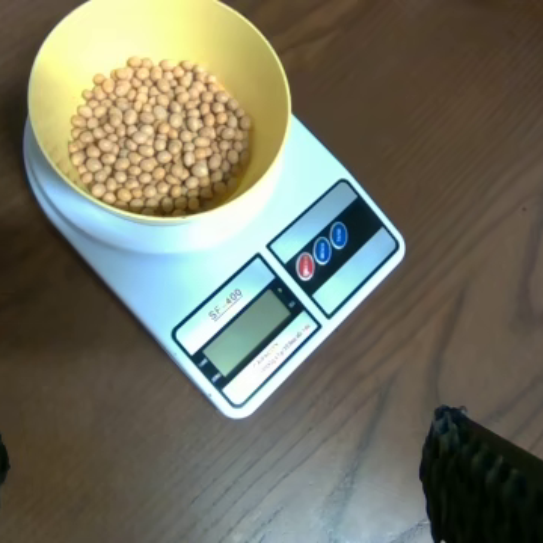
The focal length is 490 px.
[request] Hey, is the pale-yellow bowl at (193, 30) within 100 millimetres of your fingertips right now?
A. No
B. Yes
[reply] A
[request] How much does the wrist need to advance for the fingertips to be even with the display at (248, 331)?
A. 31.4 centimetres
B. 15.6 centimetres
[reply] B
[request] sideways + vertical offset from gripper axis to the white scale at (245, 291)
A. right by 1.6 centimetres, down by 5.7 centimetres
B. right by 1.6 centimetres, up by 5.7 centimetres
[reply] A
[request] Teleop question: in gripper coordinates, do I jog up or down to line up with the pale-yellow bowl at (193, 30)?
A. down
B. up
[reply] B
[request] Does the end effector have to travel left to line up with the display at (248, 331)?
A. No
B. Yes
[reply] A
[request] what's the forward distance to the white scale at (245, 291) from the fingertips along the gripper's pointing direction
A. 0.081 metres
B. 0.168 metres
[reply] B
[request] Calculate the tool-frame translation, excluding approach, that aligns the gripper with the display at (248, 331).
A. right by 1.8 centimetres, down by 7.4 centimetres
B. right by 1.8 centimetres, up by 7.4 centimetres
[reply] A
